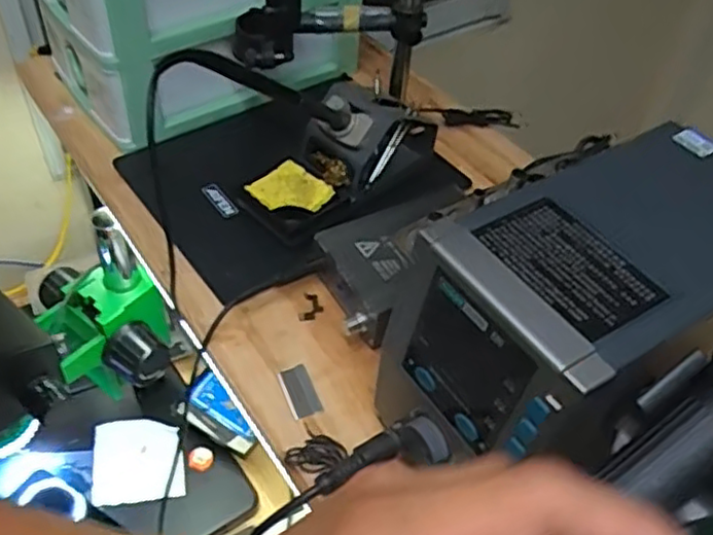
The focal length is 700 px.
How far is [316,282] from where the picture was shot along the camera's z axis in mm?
520

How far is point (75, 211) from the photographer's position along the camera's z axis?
89.3 cm

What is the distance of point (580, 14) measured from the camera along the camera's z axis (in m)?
1.27

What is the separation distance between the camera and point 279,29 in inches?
21.49

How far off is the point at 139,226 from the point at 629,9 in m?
1.12

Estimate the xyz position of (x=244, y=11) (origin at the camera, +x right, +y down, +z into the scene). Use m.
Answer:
(-0.095, -0.215, 0.586)

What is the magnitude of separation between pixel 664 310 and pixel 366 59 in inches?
19.77

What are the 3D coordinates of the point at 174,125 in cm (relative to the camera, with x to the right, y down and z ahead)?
(-16.6, -13.0, 62.9)

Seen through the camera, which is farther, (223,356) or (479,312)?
(223,356)

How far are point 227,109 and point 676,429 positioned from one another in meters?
0.48

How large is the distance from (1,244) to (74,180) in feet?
0.39

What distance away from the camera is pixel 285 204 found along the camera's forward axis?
55.0 cm

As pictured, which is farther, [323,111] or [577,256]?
[323,111]

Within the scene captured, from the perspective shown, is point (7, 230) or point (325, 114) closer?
point (325, 114)

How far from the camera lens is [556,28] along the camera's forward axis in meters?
1.18

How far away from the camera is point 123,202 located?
1.909 ft

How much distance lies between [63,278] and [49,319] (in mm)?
44

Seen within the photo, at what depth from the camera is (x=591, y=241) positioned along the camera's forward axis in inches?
13.32

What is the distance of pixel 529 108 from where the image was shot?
1.09 meters

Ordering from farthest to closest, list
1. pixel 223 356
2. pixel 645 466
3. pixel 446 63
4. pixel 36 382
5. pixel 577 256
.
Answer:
pixel 446 63, pixel 36 382, pixel 223 356, pixel 577 256, pixel 645 466

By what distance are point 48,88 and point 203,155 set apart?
8.80 inches

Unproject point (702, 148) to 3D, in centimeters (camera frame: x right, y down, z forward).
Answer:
(18.5, -6.4, 39.1)

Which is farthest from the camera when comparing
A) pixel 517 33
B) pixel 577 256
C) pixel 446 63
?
pixel 517 33
